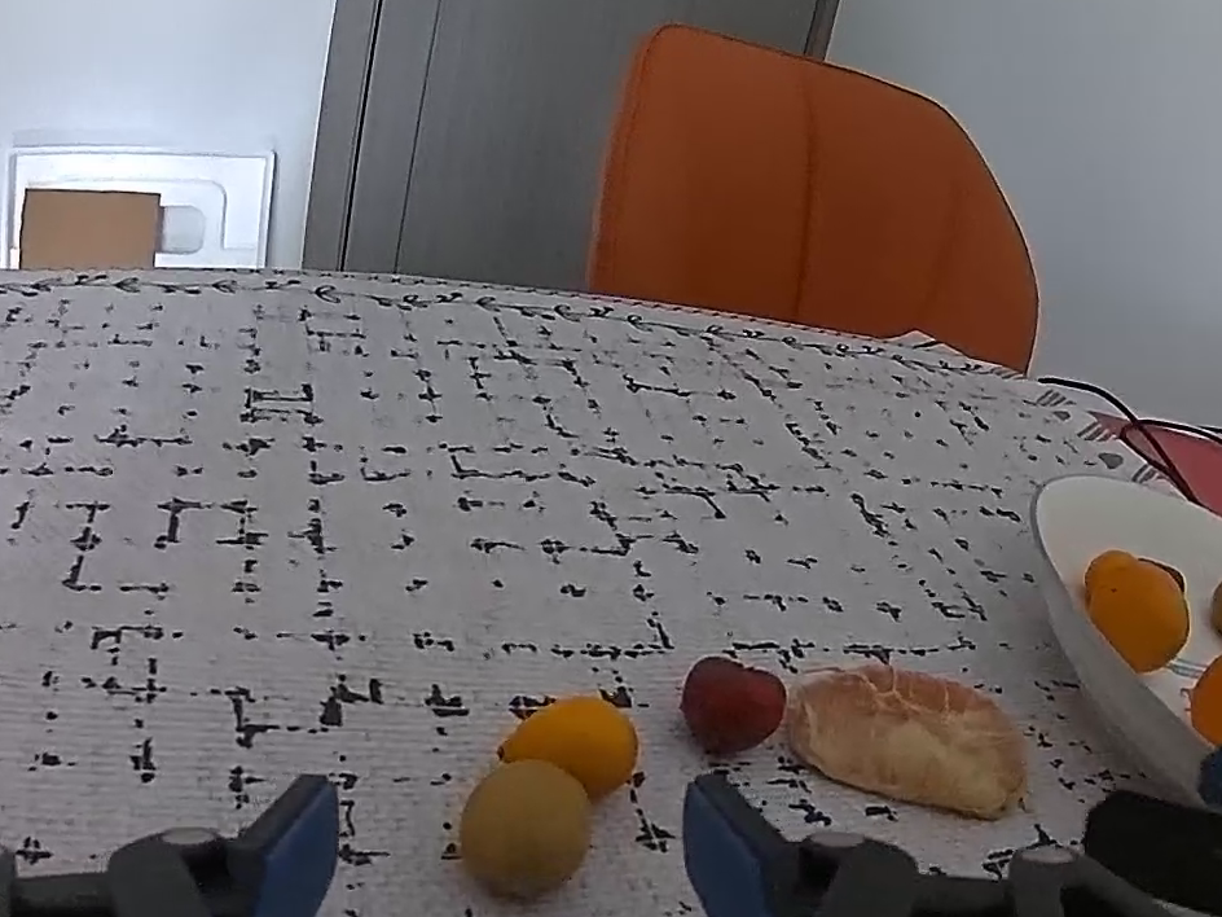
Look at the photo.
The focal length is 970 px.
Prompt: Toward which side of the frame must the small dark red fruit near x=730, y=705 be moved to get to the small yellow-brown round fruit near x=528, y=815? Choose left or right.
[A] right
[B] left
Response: B

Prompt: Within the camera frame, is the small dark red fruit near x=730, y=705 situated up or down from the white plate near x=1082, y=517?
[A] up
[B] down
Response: B

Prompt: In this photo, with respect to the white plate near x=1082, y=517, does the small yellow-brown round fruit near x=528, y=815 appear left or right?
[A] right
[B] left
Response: B

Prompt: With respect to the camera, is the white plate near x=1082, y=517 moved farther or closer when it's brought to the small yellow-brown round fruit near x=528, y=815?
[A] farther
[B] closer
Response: B

